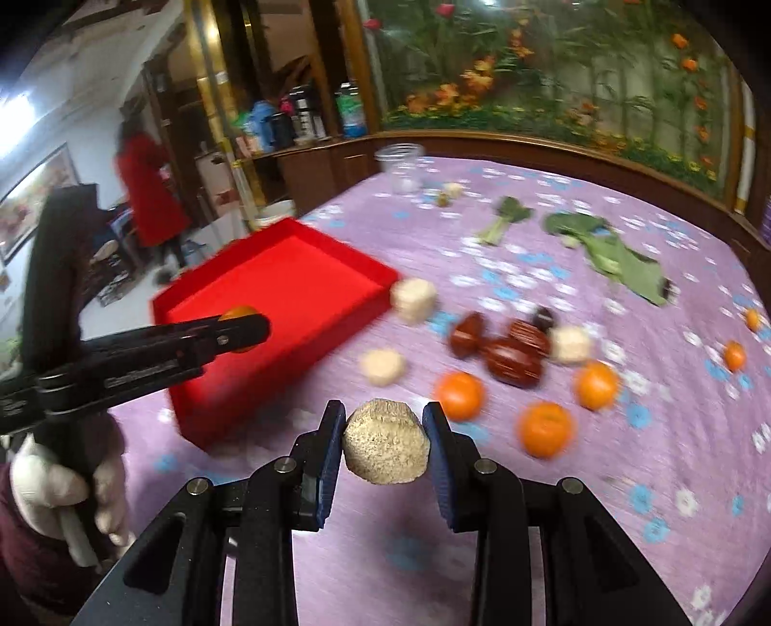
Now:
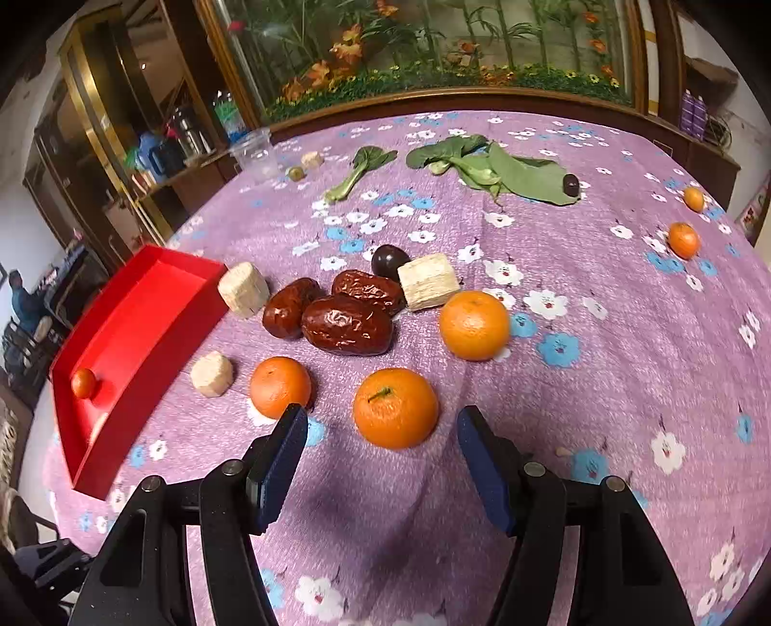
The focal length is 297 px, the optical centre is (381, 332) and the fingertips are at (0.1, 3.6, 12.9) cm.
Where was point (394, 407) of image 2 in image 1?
[555, 429]
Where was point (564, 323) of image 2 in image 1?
[643, 398]
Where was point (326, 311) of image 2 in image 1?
[505, 347]
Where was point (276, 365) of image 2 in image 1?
[467, 379]
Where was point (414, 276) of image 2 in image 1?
[564, 338]
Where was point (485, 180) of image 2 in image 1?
[608, 268]
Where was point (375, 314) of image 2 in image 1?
[535, 360]
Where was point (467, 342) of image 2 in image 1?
[594, 398]
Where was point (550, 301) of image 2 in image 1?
[637, 381]
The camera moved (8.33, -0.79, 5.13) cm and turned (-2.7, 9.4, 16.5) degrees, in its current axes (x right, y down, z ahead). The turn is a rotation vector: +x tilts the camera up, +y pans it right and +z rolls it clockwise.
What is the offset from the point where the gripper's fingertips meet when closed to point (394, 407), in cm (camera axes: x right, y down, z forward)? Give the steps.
Same point in image 1: (555, 429)
Lens distortion: too large to triangulate
Depth by eye ≈ 11.3 cm
Right of the camera = (x − centre x) × depth / focal length = (394 − 381) × 11.3 / 297 = 0.5 cm
Down from the camera = (y − centre y) × depth / focal length = (407 − 332) × 11.3 / 297 = 2.9 cm
From the fingertips = (right, down, depth) − fingertips = (0.5, 2.9, 11.3) − (0.1, 3.6, 12.9) = (0.4, -0.7, -1.6) cm
If I closed now, would that point be between the fingertips? maybe
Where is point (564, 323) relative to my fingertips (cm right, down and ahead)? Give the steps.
Same point in image 1: (643, 398)
Lens distortion: too large to triangulate
Depth by eye ≈ 14.8 cm
Right of the camera ≈ 10.6 cm
Down from the camera ≈ -0.5 cm
From the fingertips = (right, down, depth) − fingertips = (10.6, -0.5, 14.8) − (0.1, 3.6, 12.9) = (10.5, -4.1, 1.9) cm
If I closed now, would that point be between the fingertips? no
